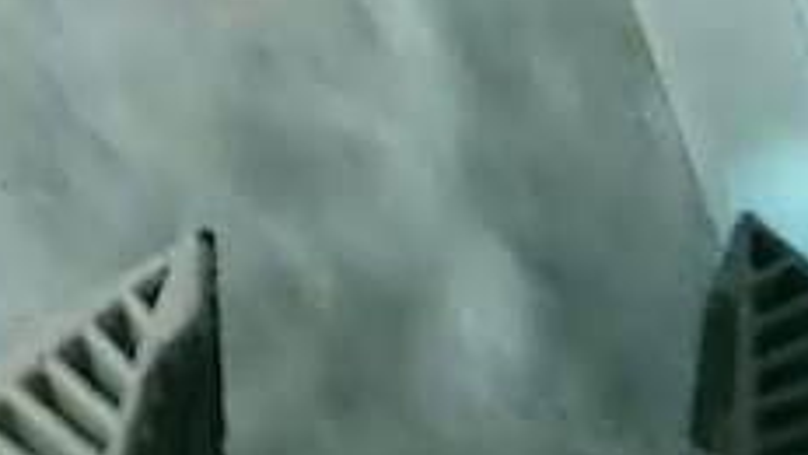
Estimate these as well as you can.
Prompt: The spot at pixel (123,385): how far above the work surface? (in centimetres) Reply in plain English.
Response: Its height is 3.7 cm.

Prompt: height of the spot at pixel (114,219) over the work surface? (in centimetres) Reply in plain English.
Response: It's 0.0 cm up.

